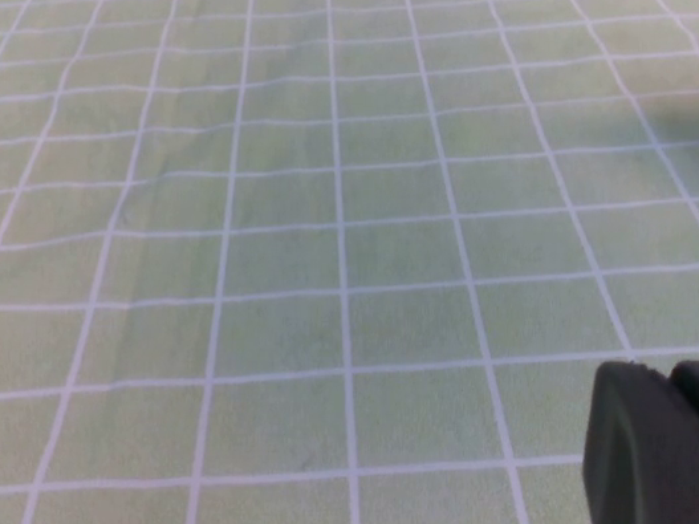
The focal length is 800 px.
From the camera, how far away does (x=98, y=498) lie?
0.25 m

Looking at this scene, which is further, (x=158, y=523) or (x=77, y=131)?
(x=77, y=131)

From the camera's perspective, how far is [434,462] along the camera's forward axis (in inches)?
9.92

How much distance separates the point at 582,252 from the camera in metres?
0.32

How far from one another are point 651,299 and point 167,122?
241 millimetres

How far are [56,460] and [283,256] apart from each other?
0.11 meters

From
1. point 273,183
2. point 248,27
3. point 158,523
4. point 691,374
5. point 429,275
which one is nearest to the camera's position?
point 691,374

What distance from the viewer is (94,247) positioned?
0.33 m

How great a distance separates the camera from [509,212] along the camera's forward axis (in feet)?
1.11

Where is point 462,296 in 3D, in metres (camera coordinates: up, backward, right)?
(-0.013, -0.304, 0.043)

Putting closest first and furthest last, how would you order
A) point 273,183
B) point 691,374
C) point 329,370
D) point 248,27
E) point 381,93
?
point 691,374
point 329,370
point 273,183
point 381,93
point 248,27

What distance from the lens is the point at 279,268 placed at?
1.050 feet

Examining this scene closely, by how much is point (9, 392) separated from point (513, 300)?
0.18m

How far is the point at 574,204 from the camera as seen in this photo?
0.34m

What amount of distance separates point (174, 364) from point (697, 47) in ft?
1.06

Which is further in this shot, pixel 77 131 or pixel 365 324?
pixel 77 131

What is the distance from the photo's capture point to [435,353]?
284 mm

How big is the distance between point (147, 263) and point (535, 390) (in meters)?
0.16

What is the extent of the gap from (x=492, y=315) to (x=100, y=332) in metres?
0.15

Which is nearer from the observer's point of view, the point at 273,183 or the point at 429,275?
the point at 429,275

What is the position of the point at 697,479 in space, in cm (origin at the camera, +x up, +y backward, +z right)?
(-2.1, -7.6, 3.3)

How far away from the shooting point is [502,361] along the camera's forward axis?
28.0cm

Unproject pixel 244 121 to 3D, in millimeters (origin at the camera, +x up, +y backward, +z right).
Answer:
(70, -397, -52)
